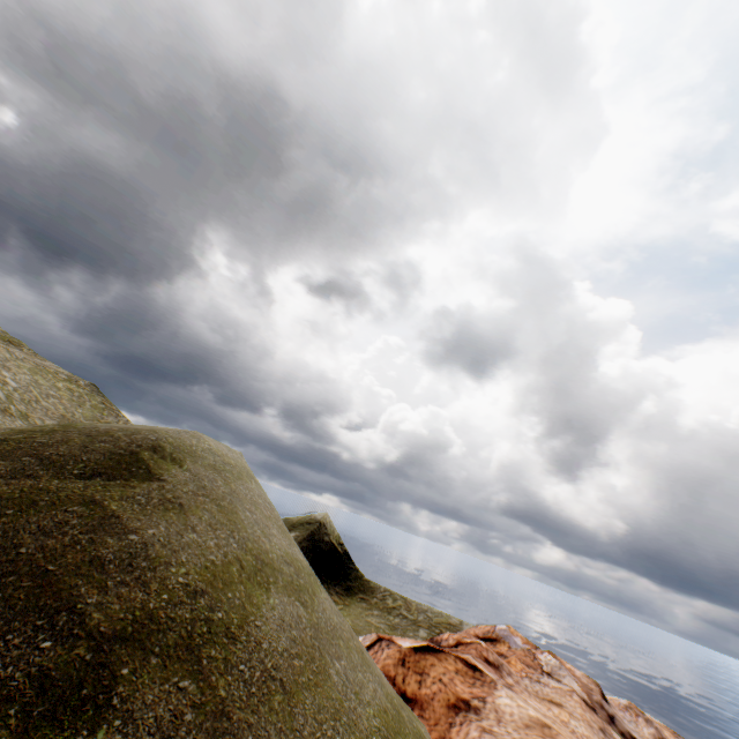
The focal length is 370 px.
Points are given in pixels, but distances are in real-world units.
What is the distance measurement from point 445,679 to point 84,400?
39.4 metres

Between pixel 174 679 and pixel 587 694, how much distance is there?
28.7 metres

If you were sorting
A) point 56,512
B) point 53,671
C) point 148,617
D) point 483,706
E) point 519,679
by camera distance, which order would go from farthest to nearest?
point 519,679 > point 483,706 > point 56,512 > point 148,617 > point 53,671

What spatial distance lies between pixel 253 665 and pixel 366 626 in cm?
2086

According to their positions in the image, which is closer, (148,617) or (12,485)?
(148,617)

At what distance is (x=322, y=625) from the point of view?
297 inches

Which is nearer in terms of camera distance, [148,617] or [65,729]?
[65,729]

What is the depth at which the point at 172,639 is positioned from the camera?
4.81m

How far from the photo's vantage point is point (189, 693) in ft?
14.6

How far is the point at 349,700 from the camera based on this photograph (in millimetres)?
6496

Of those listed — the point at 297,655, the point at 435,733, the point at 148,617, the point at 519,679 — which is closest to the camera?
the point at 148,617

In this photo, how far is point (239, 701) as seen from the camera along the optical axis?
15.6ft

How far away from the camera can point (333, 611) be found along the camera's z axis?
29.3ft

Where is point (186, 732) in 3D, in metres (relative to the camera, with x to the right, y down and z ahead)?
(-2.04, 4.05, 4.12)

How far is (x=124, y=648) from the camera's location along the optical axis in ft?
14.4

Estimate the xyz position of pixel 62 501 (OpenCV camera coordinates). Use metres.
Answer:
(-4.88, 2.10, 5.88)

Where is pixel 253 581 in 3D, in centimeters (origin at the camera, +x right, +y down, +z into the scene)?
(-208, 379, 662)

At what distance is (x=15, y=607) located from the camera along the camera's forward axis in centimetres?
425

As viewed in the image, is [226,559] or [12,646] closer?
[12,646]

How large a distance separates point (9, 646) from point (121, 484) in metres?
3.03

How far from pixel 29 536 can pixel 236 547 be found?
10.1ft

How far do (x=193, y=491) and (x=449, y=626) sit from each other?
2362cm

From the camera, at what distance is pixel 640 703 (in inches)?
3098
